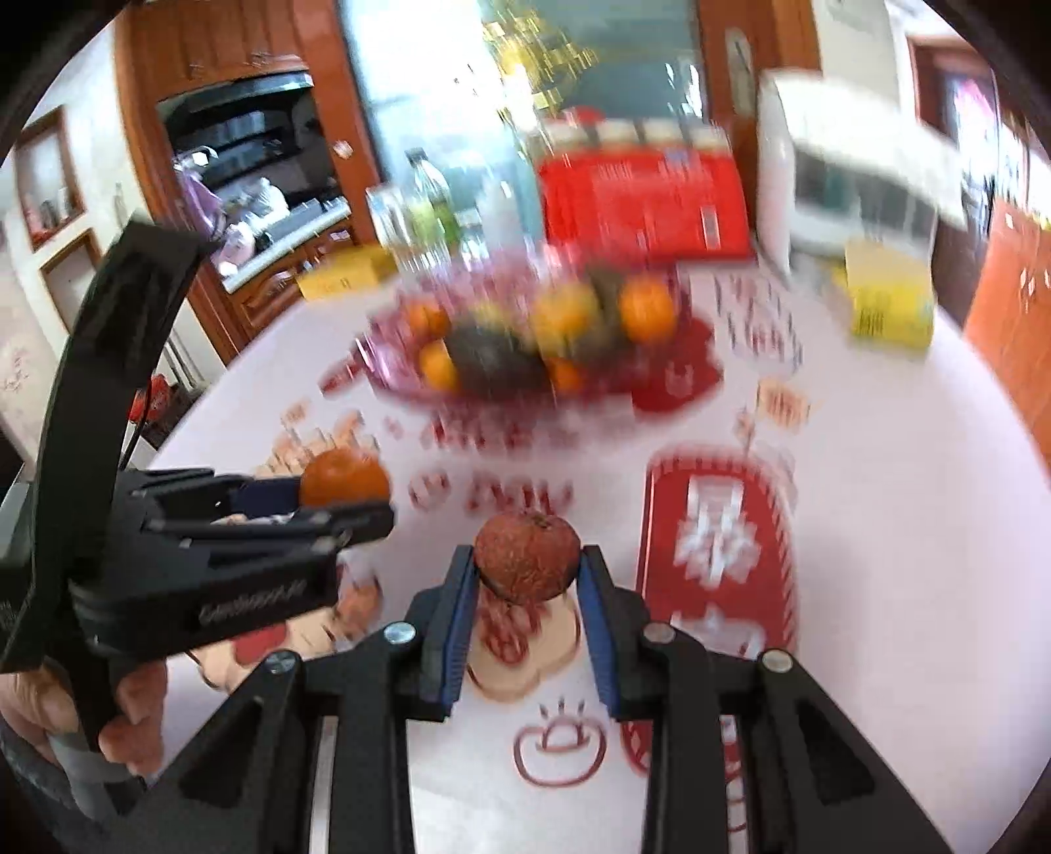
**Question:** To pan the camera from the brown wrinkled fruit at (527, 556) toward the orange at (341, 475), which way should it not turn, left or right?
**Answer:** Right

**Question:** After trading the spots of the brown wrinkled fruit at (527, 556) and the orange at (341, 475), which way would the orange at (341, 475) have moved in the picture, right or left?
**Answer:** Right

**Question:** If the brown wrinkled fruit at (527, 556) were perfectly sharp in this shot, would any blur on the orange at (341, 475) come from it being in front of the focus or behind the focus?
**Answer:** Behind the focus

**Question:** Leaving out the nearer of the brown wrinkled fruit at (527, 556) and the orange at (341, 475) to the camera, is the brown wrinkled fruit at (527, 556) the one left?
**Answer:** No

